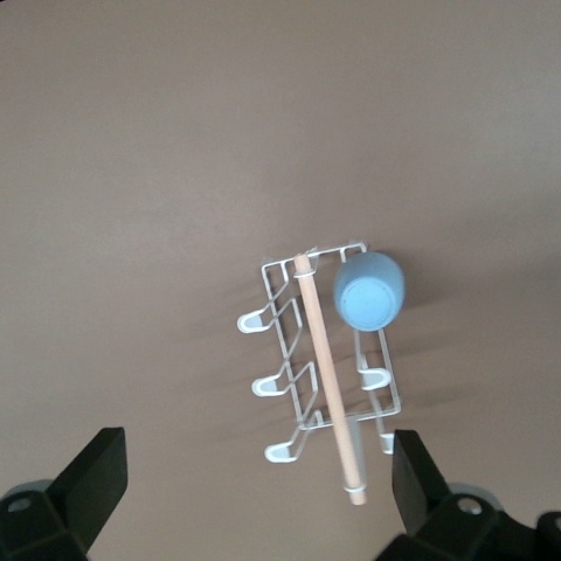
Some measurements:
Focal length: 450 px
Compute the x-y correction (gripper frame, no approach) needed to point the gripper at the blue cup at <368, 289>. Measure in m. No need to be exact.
Go 0.09 meters to the right and 0.04 meters up.
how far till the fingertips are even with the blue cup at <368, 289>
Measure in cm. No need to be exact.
26 centimeters along the approach axis.
